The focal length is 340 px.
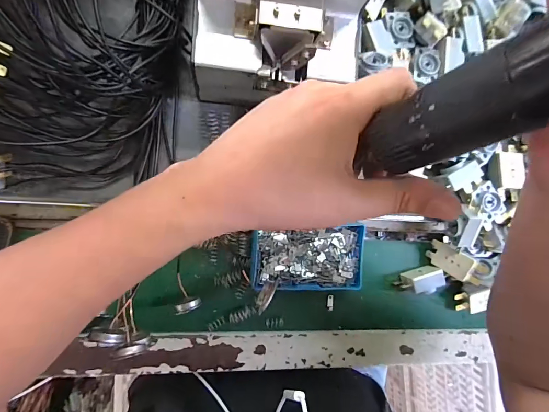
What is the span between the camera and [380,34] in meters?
0.329

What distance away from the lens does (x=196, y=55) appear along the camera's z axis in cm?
24.9

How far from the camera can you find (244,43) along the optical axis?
259 mm

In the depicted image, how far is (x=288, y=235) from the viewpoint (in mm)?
356

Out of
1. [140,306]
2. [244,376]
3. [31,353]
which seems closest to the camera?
[31,353]

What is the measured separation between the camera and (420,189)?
0.558ft

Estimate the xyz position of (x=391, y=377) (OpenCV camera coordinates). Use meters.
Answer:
(0.309, 0.451, 0.904)

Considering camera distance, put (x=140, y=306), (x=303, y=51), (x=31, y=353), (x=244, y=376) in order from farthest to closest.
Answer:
1. (x=244, y=376)
2. (x=140, y=306)
3. (x=303, y=51)
4. (x=31, y=353)

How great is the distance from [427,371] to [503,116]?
807 millimetres

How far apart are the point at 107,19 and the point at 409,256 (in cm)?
38.7

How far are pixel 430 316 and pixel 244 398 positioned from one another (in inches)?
8.90

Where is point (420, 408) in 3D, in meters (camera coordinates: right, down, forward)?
(0.346, 0.479, 0.812)

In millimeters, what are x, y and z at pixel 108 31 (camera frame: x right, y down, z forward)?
(-148, -155, 305)

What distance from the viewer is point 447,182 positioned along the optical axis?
0.341 metres

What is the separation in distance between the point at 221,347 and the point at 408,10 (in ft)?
1.283

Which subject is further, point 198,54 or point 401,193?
point 198,54

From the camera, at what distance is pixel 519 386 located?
0.270 m

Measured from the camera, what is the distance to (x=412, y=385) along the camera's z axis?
83.5cm

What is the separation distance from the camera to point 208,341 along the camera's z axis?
0.351 metres

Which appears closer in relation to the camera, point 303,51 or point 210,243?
point 303,51

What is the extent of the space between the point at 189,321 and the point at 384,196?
0.256 metres

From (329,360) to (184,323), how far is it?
0.161 metres

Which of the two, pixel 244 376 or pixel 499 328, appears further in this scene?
pixel 244 376
